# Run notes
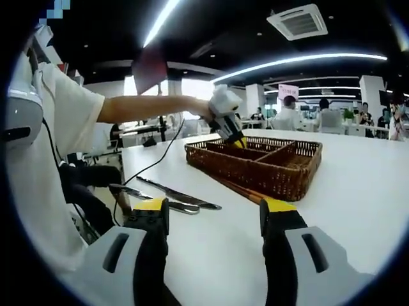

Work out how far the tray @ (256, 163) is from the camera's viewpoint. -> 0.7 ft
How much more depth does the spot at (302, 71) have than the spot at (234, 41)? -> 2.6 ft
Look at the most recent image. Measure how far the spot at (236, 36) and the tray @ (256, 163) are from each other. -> 11.0 ft
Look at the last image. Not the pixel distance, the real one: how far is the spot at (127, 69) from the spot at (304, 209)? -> 15.9 ft
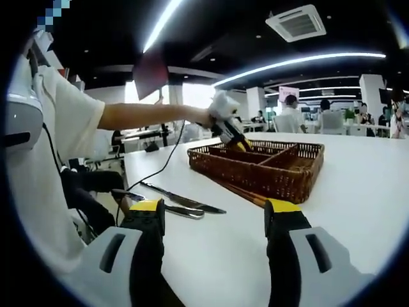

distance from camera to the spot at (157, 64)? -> 2.6 ft
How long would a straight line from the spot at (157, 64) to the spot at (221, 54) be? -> 10.2 ft
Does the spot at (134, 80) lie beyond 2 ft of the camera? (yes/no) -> yes
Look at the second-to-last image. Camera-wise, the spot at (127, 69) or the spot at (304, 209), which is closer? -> the spot at (304, 209)
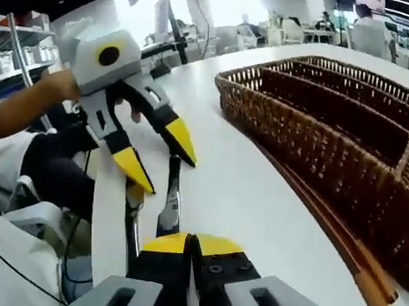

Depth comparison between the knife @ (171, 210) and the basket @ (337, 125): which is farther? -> the basket
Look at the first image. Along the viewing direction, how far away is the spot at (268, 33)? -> 6.6 ft
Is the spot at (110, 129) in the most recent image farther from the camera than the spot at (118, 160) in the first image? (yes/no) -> no
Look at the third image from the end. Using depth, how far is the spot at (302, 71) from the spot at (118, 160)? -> 20.0 ft
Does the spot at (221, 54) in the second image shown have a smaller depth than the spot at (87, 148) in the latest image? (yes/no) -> no
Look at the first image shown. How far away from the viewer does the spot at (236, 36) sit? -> 7.9 ft
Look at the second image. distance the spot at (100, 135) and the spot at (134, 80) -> 9.3 ft
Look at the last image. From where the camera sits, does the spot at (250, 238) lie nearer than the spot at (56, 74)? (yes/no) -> yes
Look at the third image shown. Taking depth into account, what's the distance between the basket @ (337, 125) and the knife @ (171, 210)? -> 0.6 ft
